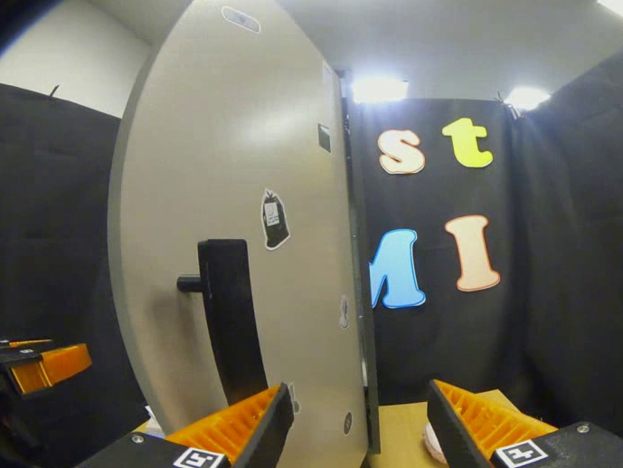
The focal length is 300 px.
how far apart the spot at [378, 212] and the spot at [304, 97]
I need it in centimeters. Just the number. 75.4
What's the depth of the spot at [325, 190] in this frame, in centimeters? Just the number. 35.1
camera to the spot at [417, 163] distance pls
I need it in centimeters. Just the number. 106.9
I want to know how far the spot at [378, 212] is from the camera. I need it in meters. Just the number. 1.020
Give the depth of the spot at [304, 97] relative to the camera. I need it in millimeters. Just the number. 316
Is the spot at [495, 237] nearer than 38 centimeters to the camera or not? no
